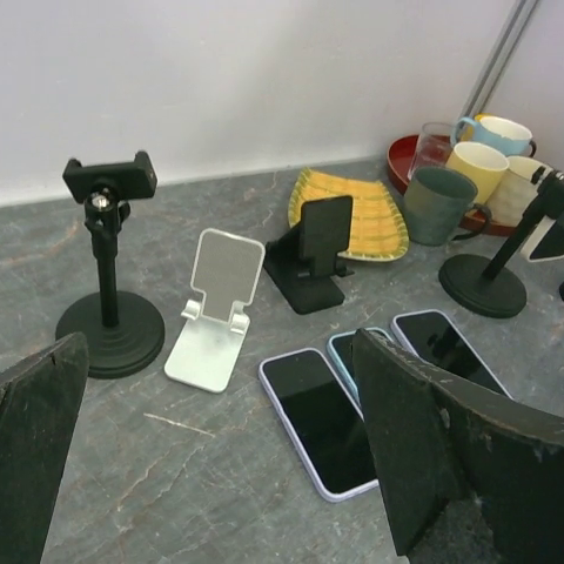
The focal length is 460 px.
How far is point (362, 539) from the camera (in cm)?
37.3
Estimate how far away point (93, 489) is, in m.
0.378
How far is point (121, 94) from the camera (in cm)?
62.8
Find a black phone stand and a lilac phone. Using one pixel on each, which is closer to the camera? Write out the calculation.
Black phone stand: pixel (120, 323), depth ~ 48.3 cm
Lilac phone: pixel (321, 417), depth ~ 43.7 cm
Compare the depths: 43.7 < 48.3
Closer: lilac phone
